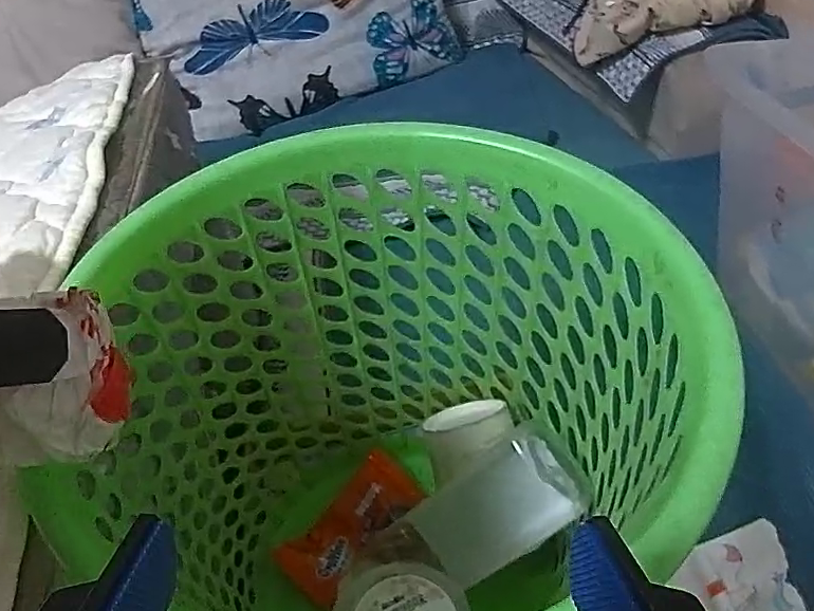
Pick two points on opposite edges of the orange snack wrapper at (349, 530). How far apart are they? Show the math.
Real size ~ 10.7 cm
Opposite edges: (295, 586), (407, 473)
Size in the image = sqrt((407 - 295)**2 + (586 - 473)**2) = 159 px
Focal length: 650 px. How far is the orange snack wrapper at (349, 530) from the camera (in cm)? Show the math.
Distance from the camera = focal length * real size / size in the image = 650 * 10.7 / 159 = 43.7 cm
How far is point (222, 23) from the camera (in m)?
1.046
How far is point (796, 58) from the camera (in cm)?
51.0
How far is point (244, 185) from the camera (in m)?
0.309
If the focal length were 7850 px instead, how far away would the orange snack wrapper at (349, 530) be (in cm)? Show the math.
Distance from the camera = focal length * real size / size in the image = 7850 * 10.7 / 159 = 528.3 cm
